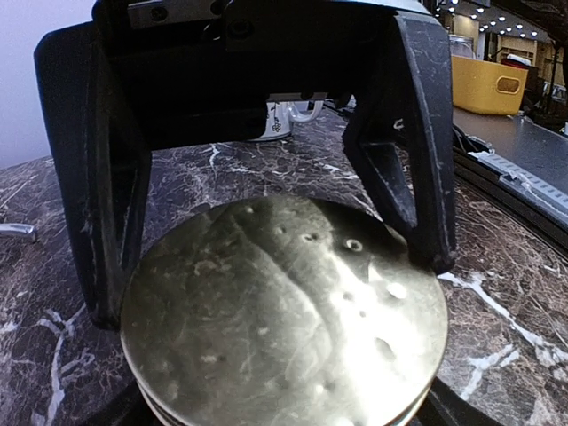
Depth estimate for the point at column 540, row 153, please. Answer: 0.345 meters.
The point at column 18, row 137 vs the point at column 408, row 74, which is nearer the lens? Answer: The point at column 408, row 74.
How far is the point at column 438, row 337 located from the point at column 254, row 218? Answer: 0.060 meters.
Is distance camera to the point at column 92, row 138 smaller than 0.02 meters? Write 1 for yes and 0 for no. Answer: 0
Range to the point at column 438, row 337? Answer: 0.059 meters.
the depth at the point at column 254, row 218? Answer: 0.090 meters.
